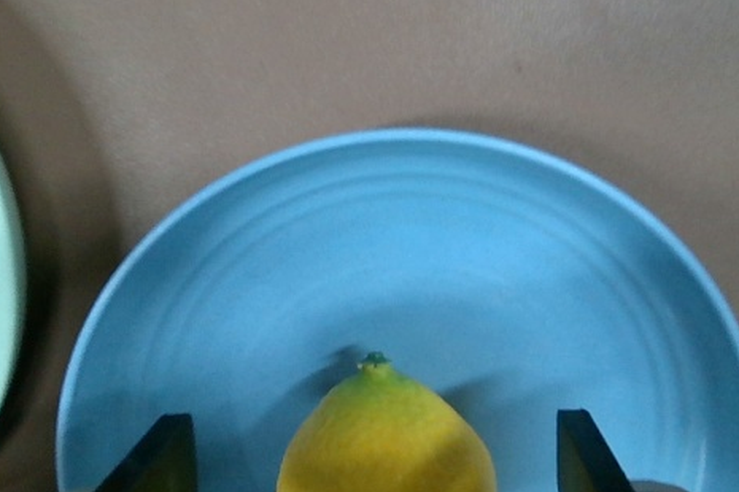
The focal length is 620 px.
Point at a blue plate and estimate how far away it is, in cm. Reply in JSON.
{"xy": [415, 242], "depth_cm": 17.4}
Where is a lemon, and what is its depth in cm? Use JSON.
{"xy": [382, 478], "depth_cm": 14.1}
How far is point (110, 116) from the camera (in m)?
0.180
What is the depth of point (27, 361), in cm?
19.1
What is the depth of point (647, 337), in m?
0.172
